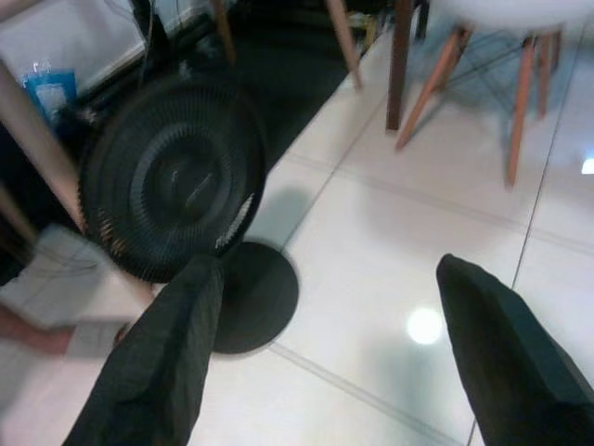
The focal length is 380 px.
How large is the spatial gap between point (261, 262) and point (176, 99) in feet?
1.726

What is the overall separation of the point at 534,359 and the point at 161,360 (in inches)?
2.79

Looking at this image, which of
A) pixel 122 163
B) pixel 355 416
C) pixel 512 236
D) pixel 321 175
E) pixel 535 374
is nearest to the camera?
pixel 535 374

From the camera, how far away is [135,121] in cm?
49.2

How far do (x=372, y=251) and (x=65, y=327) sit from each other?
0.766 m

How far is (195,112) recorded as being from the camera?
56.2cm

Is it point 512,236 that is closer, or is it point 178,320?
point 178,320

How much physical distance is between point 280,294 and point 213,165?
1.334ft

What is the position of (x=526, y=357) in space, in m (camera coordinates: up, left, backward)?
(-0.024, -0.041, -0.067)

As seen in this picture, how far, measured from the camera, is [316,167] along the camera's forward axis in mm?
1192

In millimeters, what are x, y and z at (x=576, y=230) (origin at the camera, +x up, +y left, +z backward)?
(-17, -707, -936)

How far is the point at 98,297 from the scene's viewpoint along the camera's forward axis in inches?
37.84

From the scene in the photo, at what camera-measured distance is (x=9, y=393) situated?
0.865m

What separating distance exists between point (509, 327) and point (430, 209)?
3.333ft

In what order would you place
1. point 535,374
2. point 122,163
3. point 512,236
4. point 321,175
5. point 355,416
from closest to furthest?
point 535,374 < point 122,163 < point 355,416 < point 512,236 < point 321,175

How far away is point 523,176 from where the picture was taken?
1057 mm

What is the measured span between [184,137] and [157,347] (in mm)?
544

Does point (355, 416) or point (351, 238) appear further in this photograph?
point (351, 238)

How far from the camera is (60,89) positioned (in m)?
1.118

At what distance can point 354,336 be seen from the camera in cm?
87.5

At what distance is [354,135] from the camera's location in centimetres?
125.6

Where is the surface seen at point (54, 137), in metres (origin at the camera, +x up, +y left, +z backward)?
(0.135, 0.385, -0.574)
